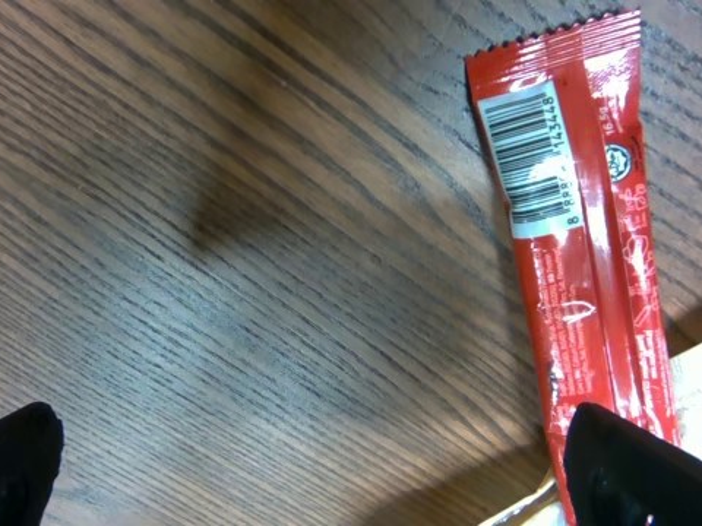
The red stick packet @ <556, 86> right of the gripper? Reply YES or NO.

YES.

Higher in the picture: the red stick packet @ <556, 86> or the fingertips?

The red stick packet @ <556, 86>.

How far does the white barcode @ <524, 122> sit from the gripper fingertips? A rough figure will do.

About 8 centimetres.

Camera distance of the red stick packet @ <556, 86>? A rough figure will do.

About 10 centimetres.

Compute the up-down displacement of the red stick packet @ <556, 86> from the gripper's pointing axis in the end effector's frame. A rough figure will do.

Up: 6 centimetres.

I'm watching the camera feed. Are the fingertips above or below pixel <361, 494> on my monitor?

Above.

